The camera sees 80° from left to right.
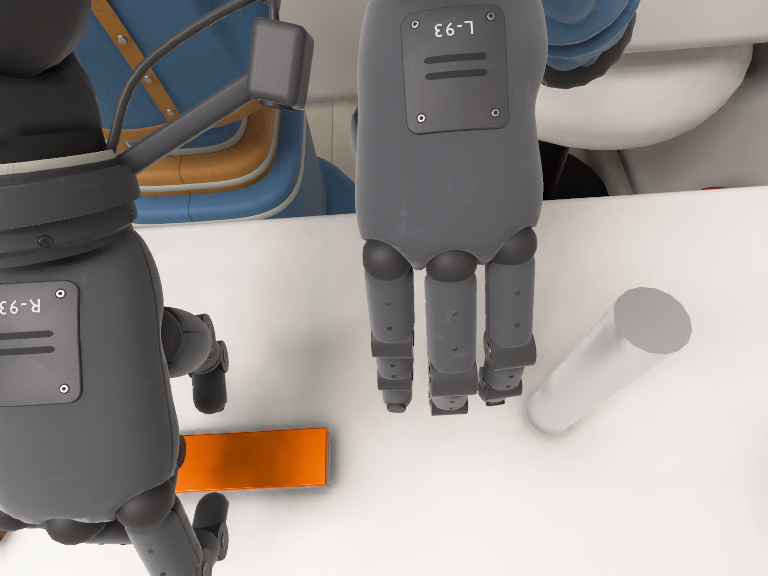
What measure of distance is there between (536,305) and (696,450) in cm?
12.4

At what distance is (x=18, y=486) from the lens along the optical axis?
0.149m

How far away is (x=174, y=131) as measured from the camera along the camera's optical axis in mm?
157

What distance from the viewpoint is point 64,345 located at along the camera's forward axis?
14.7 cm

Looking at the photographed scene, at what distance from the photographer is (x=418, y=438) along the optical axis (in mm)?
280

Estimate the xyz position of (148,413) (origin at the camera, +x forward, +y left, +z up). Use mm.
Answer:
(156, 80, -43)

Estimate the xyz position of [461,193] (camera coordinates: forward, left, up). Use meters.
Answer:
(0.152, -0.026, 0.031)

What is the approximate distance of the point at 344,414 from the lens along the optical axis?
0.289 meters

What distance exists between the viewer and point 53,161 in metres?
0.135

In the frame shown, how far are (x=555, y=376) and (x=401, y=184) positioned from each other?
134mm

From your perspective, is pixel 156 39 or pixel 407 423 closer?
pixel 407 423

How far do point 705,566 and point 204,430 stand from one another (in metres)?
0.293

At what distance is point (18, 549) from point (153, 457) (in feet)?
0.632

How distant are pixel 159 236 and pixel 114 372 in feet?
0.791

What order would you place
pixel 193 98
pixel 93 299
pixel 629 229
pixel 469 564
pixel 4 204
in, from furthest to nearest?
pixel 193 98, pixel 629 229, pixel 469 564, pixel 93 299, pixel 4 204

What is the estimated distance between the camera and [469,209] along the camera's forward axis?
0.152 meters

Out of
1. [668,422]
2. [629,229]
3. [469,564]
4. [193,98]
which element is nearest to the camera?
[469,564]

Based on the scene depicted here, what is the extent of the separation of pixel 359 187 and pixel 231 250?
0.220 meters

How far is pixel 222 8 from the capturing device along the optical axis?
0.487ft

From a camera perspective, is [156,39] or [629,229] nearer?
[629,229]

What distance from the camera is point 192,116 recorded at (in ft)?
0.513

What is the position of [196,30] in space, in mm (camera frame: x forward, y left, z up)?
(149, 61, 84)

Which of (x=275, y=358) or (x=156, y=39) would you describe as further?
(x=156, y=39)
